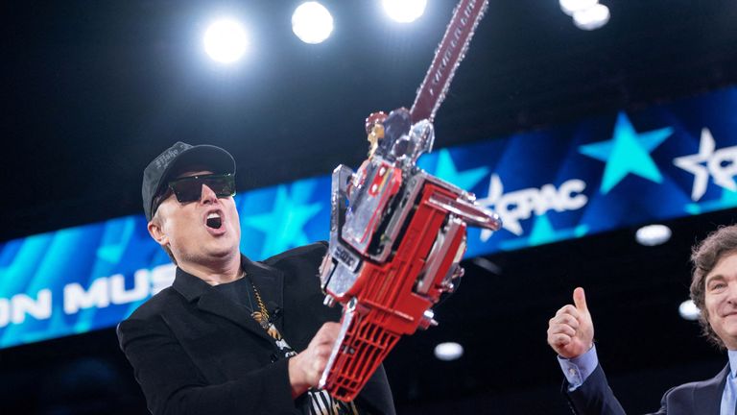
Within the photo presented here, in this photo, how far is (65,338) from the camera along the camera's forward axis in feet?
20.2

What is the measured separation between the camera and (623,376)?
634cm

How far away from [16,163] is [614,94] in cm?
383

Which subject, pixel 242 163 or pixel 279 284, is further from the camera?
pixel 242 163

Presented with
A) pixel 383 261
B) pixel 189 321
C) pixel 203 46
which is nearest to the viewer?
pixel 383 261

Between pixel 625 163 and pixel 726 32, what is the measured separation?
0.93m

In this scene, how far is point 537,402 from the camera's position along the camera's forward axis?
641 cm

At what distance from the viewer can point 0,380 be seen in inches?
262

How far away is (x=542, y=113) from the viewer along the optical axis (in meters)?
5.58

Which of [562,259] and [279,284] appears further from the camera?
[562,259]

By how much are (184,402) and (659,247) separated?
157 inches

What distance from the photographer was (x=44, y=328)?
20.1ft

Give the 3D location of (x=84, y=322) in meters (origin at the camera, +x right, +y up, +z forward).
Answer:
(-1.80, -0.73, 6.04)

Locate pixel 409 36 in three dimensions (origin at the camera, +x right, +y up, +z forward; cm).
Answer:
(23, 96, 536)

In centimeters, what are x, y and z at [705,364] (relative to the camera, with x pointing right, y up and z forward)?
(216, -100, 610)

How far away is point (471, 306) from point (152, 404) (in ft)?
12.9

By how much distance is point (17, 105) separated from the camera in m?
5.86

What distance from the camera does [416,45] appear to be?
5.43 metres

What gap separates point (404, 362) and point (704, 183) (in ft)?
8.09

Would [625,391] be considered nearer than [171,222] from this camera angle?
No

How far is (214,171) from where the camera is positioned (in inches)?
102

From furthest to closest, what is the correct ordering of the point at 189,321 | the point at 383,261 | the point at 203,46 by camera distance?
the point at 203,46
the point at 189,321
the point at 383,261

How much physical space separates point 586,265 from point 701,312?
2.63m
